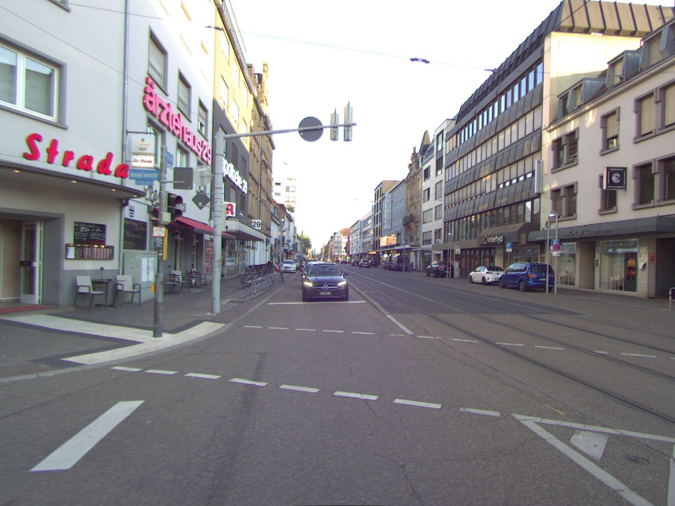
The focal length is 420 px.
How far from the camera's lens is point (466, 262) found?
45.5m

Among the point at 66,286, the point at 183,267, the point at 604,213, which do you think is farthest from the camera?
the point at 604,213

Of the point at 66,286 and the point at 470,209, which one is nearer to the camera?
the point at 66,286

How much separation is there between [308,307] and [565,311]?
27.7 feet

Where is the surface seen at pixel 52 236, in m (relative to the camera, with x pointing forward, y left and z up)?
(11.38, 7.69, 0.42)

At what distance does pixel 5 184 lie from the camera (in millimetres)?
10136

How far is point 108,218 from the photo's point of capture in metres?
12.8

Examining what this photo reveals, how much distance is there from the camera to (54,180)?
10225 mm

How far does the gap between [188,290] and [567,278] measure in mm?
27226

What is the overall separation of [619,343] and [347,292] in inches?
482

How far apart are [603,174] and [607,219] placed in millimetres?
2764

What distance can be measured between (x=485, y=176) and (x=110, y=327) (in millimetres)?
38441

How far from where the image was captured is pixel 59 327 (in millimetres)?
8859

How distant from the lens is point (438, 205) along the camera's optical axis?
56878mm

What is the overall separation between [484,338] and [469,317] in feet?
10.1

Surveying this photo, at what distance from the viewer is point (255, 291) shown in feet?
59.9

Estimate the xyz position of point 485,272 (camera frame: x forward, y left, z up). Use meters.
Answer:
(30.93, -11.15, -1.43)

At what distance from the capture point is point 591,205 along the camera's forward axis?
2516cm

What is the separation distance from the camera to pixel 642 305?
673 inches

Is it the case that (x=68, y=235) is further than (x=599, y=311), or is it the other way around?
(x=599, y=311)

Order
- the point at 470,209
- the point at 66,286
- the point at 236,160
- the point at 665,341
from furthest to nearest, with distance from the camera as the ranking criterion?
the point at 470,209 > the point at 236,160 > the point at 66,286 > the point at 665,341

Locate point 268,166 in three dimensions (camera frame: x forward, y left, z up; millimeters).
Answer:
(55963, 9185, 11170)

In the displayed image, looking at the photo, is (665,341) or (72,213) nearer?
(665,341)
